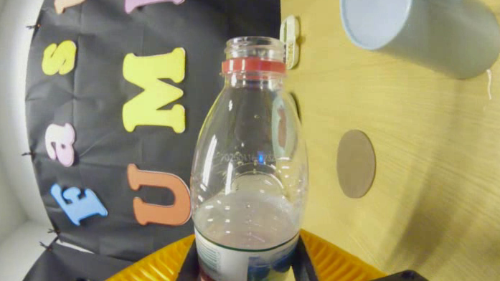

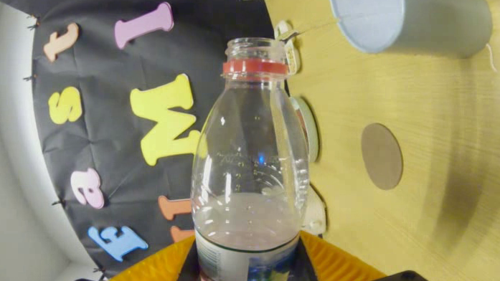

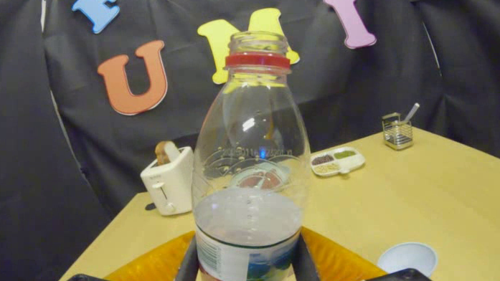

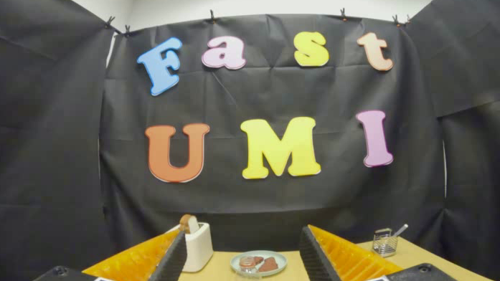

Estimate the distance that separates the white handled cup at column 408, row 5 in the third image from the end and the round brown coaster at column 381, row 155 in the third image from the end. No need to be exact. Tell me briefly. ~25 cm
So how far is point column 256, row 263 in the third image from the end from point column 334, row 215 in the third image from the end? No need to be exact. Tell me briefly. Around 46 cm.
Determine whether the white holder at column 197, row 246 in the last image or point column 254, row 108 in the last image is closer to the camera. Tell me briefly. I'd say the white holder at column 197, row 246 in the last image.
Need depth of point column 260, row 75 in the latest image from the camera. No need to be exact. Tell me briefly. Estimated at 117 cm.
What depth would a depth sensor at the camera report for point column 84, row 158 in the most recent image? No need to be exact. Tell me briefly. Around 93 cm.
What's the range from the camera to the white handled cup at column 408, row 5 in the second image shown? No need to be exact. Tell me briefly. Around 7 cm.
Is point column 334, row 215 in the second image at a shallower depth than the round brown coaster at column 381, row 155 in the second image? no
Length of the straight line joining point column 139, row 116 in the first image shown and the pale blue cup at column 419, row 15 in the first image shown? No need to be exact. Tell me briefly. Estimated: 96 cm.
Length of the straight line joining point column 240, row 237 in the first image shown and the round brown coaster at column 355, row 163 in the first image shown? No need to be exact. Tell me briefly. About 24 cm, straight-line.
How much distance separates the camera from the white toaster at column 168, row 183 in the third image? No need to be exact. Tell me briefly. Depth: 59 cm.
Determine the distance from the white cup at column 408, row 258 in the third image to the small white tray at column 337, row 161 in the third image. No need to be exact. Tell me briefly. Roughly 46 cm in a straight line.
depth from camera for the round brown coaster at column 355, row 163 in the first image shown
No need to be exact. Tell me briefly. 29 cm or so.
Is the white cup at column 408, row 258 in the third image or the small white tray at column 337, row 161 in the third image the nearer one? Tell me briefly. The white cup, by the look of it.
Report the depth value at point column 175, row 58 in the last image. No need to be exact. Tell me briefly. Close to 123 cm.
